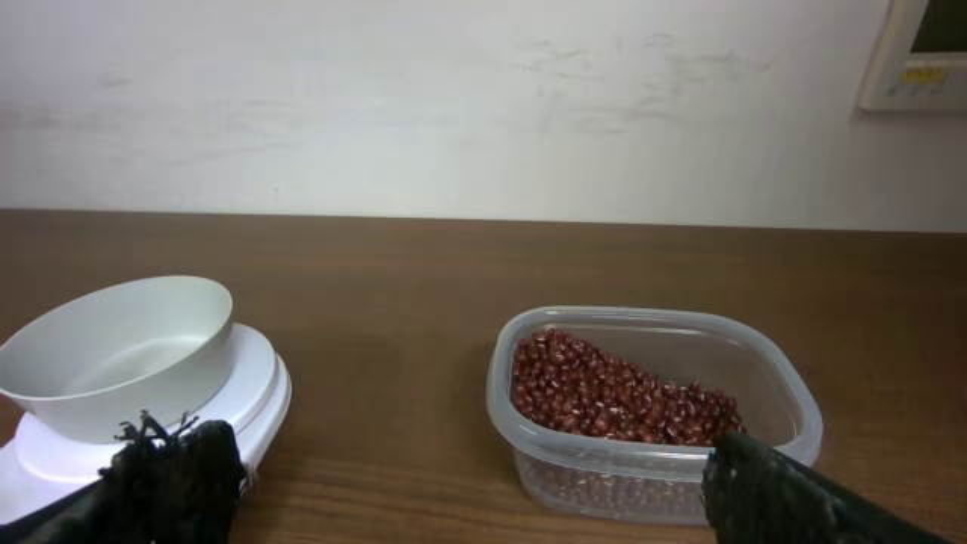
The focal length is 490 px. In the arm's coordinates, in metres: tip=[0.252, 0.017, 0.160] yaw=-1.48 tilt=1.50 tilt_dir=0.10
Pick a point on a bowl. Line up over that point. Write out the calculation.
Bowl: at (118, 355)
Going straight down, the gripper lands: below the picture
Gap right in the picture: about -0.251 m
Gap up in the picture: about 0.193 m
Picture right, in the arm's axes = (cos(yaw), sin(yaw)) = (cos(-1.48), sin(-1.48)) = (0.091, -0.996)
Picture up, in the arm's axes = (-sin(yaw), cos(yaw)) = (0.996, 0.091)
Move = gap right * picture right + gap up * picture up = -0.251 * (0.091, -0.996) + 0.193 * (0.996, 0.091) = (0.169, 0.268) m
Goal = tip + move = (0.252, 0.017) + (0.169, 0.268) = (0.421, 0.285) m
Distance to move = sqrt(0.169^2 + 0.268^2) = 0.317 m
Lined up already (within 0.02 m)? 0.317 >= 0.02, so no
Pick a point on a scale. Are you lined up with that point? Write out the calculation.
Scale: at (52, 463)
Going straight down, the gripper lands: below the picture
Gap right in the picture: about -0.239 m
Gap up in the picture: about 0.114 m
Picture right, in the arm's axes = (cos(yaw), sin(yaw)) = (cos(-1.48), sin(-1.48)) = (0.091, -0.996)
Picture up, in the arm's axes = (-sin(yaw), cos(yaw)) = (0.996, 0.091)
Move = gap right * picture right + gap up * picture up = -0.239 * (0.091, -0.996) + 0.114 * (0.996, 0.091) = (0.092, 0.248) m
Goal = tip + move = (0.252, 0.017) + (0.092, 0.248) = (0.344, 0.265) m
Distance to move = sqrt(0.092^2 + 0.248^2) = 0.265 m
Lined up (within 0.02 m)? 0.265 >= 0.02, so no
